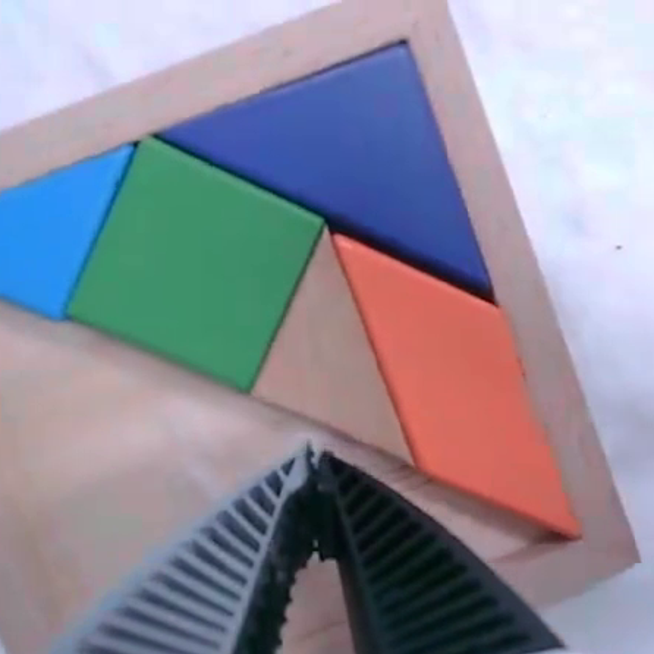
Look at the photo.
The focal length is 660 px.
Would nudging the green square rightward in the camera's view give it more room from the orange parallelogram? no
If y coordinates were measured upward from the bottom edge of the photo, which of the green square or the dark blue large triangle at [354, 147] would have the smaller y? the green square
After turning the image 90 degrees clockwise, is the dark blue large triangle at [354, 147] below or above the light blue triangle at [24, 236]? below
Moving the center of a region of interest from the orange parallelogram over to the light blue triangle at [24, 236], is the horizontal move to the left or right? left
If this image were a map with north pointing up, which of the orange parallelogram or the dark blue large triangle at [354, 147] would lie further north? the dark blue large triangle
